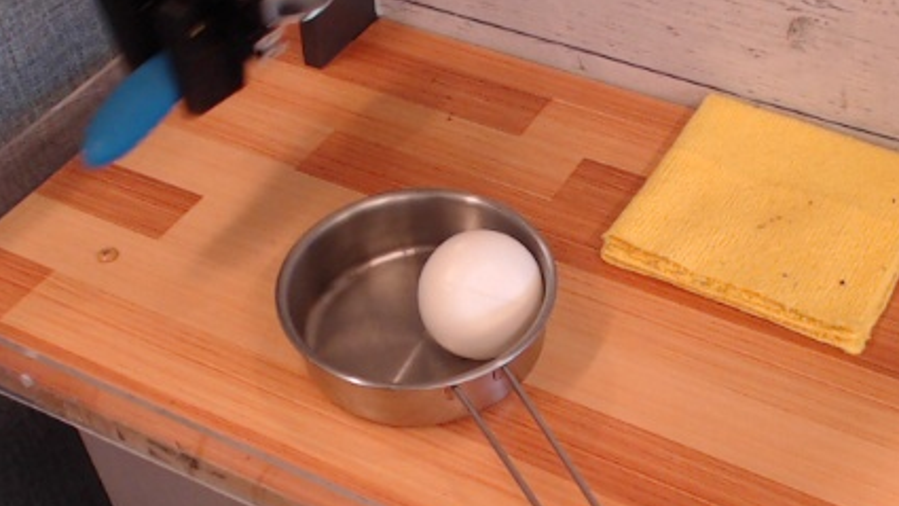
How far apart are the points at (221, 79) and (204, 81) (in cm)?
1.7
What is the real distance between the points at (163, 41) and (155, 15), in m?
0.01
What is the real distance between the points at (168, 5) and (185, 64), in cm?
2.2
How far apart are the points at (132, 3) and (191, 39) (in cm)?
4.1
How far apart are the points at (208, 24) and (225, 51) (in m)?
0.03
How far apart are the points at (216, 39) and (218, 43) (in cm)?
0.2
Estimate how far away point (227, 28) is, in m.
0.44
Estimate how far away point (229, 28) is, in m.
0.44
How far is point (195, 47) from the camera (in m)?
0.45
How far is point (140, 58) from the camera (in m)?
0.48
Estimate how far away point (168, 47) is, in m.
0.49
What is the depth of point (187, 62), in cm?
45.4
